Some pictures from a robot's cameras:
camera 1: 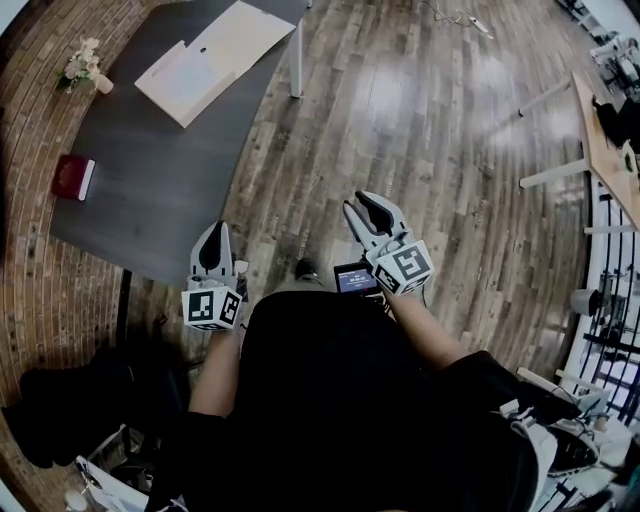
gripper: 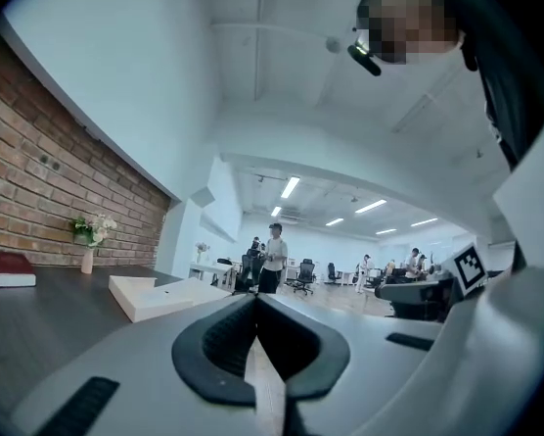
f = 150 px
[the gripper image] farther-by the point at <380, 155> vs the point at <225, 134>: 0.26 metres
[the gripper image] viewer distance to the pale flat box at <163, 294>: 0.55 metres
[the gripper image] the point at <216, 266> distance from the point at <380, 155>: 3.04 metres
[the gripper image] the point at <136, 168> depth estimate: 0.71 metres
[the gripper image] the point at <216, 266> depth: 2.10 metres
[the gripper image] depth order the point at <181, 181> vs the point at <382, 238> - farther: The point at <382, 238>
